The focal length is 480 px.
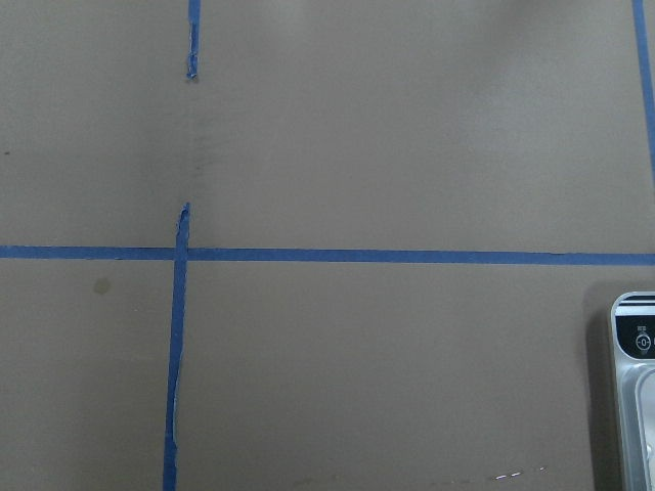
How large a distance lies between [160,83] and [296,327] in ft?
0.76

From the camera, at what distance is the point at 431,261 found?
1.270ft

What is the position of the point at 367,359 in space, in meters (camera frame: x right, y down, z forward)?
(0.031, 0.087, 0.373)

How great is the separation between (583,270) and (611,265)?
24 millimetres

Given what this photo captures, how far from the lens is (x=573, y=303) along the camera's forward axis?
1.271 ft

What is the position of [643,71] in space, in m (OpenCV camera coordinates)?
(0.280, -0.158, 0.421)

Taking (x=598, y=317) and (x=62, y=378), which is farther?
(x=598, y=317)

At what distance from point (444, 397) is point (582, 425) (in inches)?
4.39

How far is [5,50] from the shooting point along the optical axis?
0.40 meters

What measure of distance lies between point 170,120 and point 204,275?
5.24 inches

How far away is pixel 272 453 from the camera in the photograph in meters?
0.36

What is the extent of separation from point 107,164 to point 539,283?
0.36m

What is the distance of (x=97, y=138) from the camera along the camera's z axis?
389 millimetres

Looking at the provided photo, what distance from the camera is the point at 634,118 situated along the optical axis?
16.31 inches

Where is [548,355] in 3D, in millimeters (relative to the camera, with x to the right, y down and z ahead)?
(176, 86, 380)

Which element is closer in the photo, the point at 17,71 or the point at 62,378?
the point at 62,378

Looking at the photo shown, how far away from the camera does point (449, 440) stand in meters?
0.37

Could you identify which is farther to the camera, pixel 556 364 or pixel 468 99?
pixel 468 99

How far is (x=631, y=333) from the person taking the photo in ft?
1.20

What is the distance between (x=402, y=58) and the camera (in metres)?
0.41

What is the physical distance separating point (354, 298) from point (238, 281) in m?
0.09
